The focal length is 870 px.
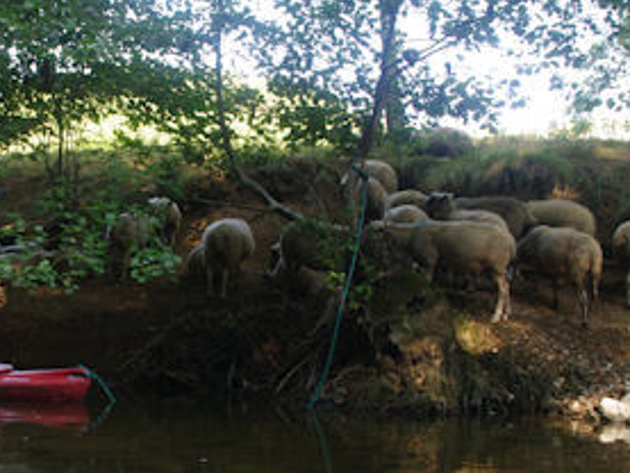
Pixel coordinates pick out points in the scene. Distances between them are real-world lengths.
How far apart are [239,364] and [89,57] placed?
4182 millimetres

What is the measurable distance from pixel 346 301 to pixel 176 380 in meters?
2.45

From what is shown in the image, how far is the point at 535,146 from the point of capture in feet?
49.6

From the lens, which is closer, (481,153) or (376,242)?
(376,242)

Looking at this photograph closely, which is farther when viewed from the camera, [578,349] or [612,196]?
[612,196]

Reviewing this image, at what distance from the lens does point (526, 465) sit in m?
6.41

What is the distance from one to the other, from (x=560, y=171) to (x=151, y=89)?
23.5 feet

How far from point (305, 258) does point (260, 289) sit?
0.98 m

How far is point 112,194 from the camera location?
1007 cm

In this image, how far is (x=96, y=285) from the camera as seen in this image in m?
12.8

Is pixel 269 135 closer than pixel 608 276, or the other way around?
pixel 269 135

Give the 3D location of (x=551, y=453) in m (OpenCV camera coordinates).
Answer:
(1.80, 1.69, 7.00)

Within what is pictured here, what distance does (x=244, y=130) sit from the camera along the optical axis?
11.2 m

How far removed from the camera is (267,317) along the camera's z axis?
11.1 m

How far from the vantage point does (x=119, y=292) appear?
41.1ft

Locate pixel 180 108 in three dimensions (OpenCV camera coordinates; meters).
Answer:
(-1.57, -1.49, 10.22)

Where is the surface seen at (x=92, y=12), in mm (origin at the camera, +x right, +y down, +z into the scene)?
(-2562, -2574, 10015)

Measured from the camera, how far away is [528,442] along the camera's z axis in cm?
769

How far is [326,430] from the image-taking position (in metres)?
8.05

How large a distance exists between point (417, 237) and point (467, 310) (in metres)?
1.09

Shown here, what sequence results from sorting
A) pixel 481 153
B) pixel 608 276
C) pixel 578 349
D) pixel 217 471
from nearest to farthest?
pixel 217 471, pixel 578 349, pixel 608 276, pixel 481 153

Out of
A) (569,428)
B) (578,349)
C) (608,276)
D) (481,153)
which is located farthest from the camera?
(481,153)

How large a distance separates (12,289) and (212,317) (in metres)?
3.35
